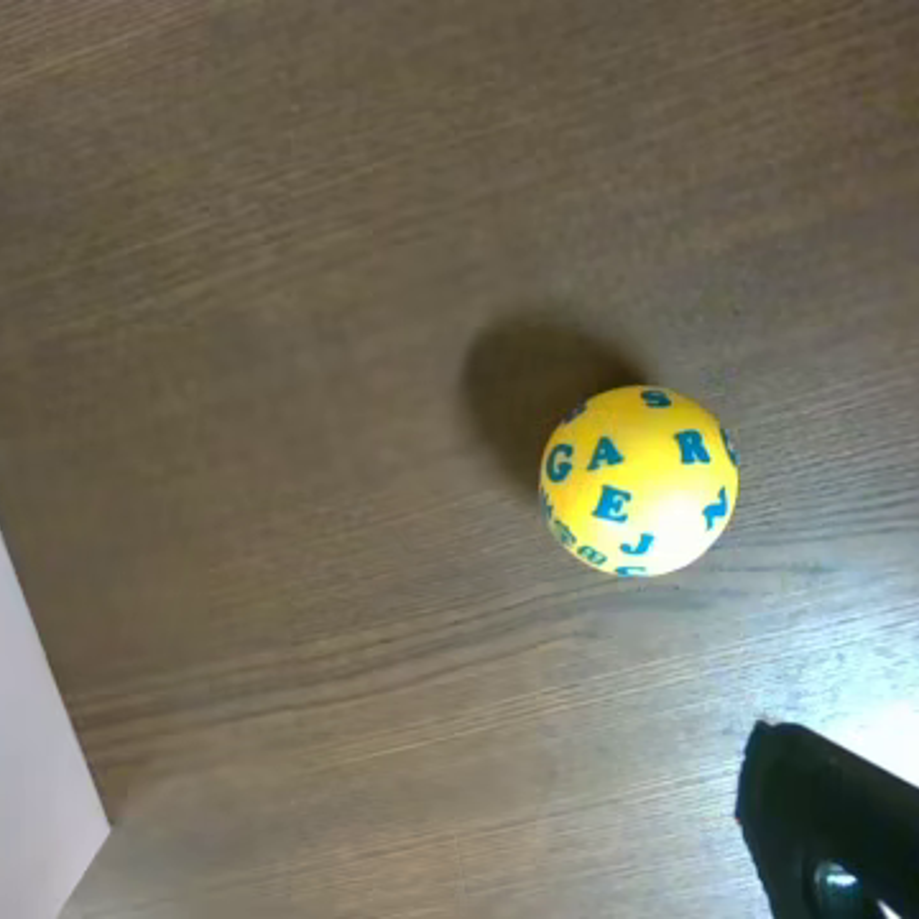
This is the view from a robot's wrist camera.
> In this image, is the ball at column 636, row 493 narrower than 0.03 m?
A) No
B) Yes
A)
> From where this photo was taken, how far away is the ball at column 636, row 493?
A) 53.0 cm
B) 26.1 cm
B)
